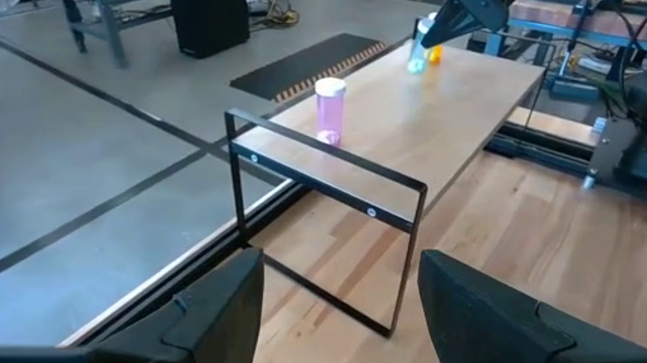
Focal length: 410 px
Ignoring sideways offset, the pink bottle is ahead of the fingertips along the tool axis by 0.277 meters.
